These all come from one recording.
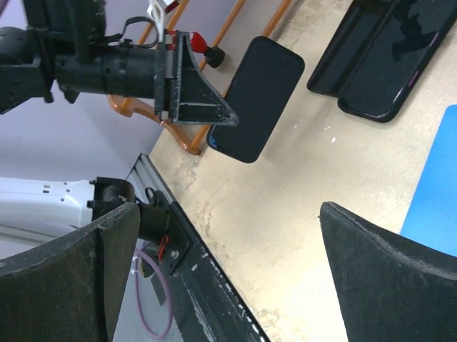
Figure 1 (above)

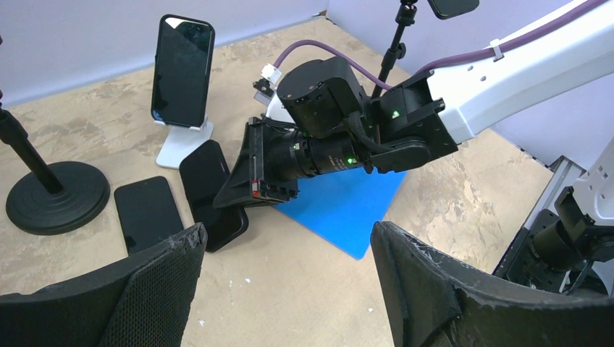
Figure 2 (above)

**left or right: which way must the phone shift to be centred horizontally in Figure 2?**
right

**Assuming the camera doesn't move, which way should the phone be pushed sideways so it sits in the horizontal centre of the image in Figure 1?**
left

